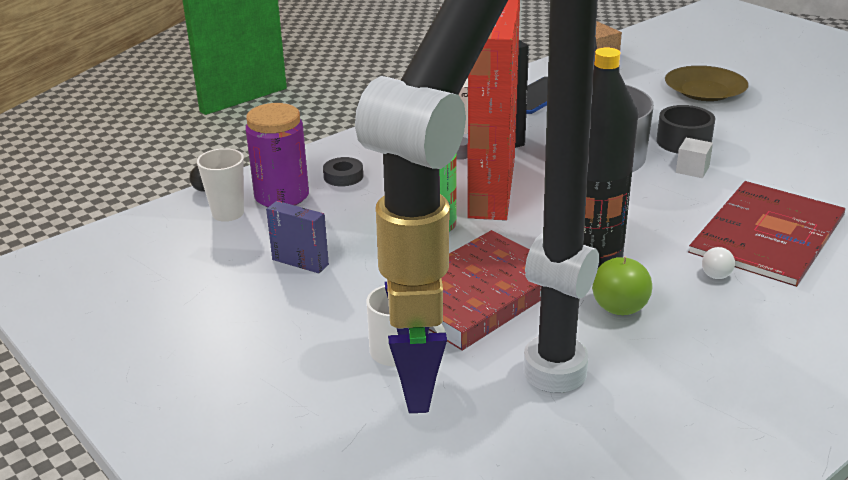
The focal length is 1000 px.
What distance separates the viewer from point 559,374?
1.137 metres

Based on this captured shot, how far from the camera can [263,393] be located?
1.165 m

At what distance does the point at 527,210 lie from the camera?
4.943 ft

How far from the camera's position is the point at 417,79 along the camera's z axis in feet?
2.409

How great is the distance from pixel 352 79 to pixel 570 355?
9.786 ft

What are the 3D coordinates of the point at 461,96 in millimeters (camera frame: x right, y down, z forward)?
(64, -243, 1690)

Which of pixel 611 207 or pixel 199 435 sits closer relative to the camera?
pixel 199 435

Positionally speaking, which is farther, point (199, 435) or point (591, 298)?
point (591, 298)

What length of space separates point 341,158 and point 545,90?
45.7 cm

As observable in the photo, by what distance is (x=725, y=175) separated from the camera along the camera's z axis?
5.208 feet

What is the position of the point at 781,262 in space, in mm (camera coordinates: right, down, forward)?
(486, 31, 1355)

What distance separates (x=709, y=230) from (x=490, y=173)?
0.324 metres

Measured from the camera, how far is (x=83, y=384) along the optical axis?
118.5 cm

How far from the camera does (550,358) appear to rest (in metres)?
1.147

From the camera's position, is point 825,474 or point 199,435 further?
point 199,435

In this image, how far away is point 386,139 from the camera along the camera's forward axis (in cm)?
73.0

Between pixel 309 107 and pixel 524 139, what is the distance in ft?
7.231

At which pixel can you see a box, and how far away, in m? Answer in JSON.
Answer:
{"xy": [493, 119], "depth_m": 1.397}

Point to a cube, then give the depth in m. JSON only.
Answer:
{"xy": [694, 157], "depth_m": 1.569}
